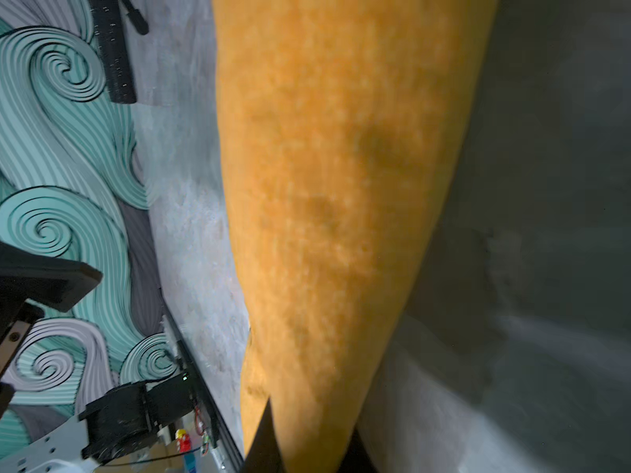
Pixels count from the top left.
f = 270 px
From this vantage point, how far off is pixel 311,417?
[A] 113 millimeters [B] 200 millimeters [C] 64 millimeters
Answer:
C
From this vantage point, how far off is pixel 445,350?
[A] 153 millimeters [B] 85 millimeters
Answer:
B
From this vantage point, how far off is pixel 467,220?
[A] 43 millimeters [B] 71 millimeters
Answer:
B
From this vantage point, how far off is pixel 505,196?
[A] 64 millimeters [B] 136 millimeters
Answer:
A
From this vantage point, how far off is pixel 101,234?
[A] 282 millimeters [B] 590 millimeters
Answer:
B
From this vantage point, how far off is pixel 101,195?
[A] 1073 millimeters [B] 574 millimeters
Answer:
B
